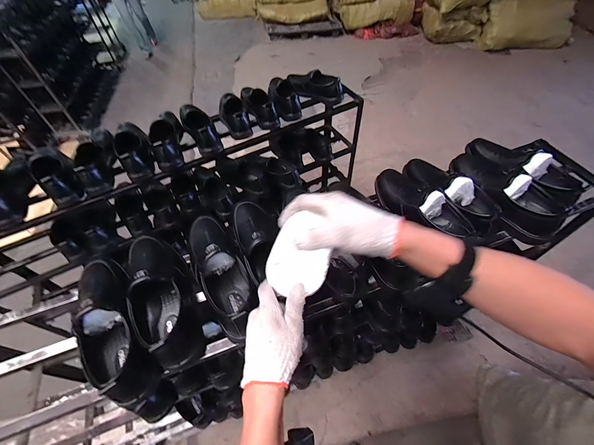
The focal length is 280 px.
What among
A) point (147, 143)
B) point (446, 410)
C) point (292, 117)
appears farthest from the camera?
point (446, 410)

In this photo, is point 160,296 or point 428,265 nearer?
point 428,265

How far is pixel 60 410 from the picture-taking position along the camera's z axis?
0.468 m

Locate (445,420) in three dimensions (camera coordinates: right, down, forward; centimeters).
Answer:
(70.4, 94.2, 132.3)

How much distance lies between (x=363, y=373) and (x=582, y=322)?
4.404ft

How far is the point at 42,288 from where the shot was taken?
1.224 meters

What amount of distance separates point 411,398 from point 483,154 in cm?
127.8

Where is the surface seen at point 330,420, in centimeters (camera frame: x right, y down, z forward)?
(16.8, 98.5, 137.9)

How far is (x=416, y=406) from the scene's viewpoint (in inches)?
55.07

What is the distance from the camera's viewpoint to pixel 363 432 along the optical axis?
4.411 feet

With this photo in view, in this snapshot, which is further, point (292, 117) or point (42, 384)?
point (292, 117)

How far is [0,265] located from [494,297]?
155.0 centimetres

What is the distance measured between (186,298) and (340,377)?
1239 mm

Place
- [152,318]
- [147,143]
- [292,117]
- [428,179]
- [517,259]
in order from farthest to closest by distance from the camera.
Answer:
1. [292,117]
2. [147,143]
3. [428,179]
4. [152,318]
5. [517,259]

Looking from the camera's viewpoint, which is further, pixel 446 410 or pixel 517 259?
pixel 446 410

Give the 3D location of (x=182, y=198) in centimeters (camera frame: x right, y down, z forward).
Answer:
(-43.3, -9.2, 105.3)

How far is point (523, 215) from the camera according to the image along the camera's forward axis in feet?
1.943

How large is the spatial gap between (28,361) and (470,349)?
1.818 m

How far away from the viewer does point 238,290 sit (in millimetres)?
543

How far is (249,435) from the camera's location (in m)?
0.325

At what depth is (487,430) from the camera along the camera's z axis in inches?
47.43

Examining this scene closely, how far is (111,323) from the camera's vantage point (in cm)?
49.6

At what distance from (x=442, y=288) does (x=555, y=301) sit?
0.110 metres
